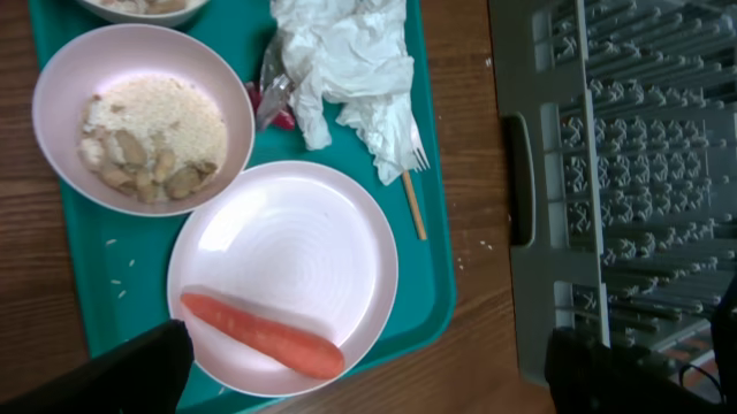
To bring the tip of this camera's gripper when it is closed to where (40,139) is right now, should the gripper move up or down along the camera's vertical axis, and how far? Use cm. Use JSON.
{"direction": "up", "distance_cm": 7.2}

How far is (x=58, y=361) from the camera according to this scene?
246 mm

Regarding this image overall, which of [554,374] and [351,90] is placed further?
[351,90]

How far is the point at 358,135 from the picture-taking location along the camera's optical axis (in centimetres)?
34.2

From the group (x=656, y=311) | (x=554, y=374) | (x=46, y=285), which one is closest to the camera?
(x=554, y=374)

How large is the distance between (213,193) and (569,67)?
1.148 feet

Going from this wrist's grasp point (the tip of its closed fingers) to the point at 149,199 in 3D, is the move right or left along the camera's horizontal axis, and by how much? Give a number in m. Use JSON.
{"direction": "left", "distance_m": 0.148}

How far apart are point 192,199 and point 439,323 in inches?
10.14

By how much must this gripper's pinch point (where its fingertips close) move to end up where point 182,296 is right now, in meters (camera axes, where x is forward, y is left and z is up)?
(0.173, 0.134, -0.030)

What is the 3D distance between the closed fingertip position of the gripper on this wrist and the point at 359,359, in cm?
24.5

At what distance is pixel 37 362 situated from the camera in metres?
0.241

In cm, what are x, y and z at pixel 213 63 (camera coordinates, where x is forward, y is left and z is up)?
(25.4, 10.6, 9.8)

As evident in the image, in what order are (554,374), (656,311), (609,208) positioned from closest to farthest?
1. (554,374)
2. (656,311)
3. (609,208)

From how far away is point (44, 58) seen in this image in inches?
9.21

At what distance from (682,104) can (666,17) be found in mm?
120

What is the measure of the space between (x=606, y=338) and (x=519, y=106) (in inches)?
10.10

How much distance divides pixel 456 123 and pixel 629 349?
32.9 cm

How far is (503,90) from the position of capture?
43.1 cm

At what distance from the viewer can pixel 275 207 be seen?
308 millimetres

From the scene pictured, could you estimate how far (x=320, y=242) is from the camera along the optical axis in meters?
0.327

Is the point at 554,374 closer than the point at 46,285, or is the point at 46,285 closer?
the point at 554,374

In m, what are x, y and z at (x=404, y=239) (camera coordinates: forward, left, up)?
(0.371, -0.035, -0.031)

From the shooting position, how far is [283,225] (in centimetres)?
31.1

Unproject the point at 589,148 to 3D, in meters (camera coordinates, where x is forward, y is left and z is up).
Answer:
(0.361, -0.213, 0.058)

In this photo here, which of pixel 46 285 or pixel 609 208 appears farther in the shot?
pixel 609 208

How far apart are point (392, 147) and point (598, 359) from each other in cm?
28.4

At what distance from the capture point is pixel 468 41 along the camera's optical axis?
419 millimetres
